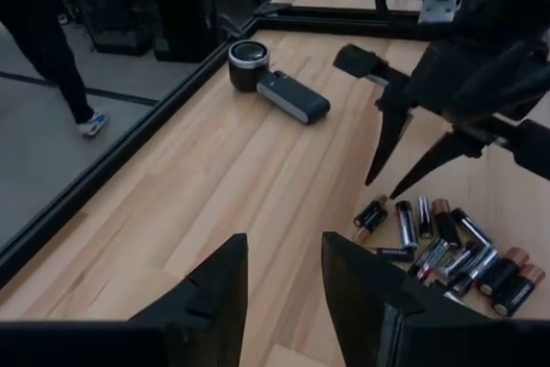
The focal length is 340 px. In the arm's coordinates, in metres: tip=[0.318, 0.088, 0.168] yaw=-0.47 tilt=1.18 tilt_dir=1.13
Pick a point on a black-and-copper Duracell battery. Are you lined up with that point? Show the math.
Black-and-copper Duracell battery: pixel (506, 303)
Going straight down, the gripper lands: below the image
Error right in the image: about 0.162 m
Error up in the image: about 0.053 m
Image right, in the arm's axes = (cos(yaw), sin(yaw)) = (cos(-0.47), sin(-0.47)) = (0.892, -0.453)
Image up, in the arm's axes = (-sin(yaw), cos(yaw)) = (0.453, 0.892)
Move = error right * image right + error up * image up = 0.162 * (0.892, -0.453) + 0.053 * (0.453, 0.892) = (0.169, -0.026) m
New position = tip + move = (0.318, 0.088) + (0.169, -0.026) = (0.487, 0.062) m
Distance to move = sqrt(0.169^2 + (-0.026)^2) = 0.171 m
Lined up (within 0.02 m)? 0.171 >= 0.02, so no
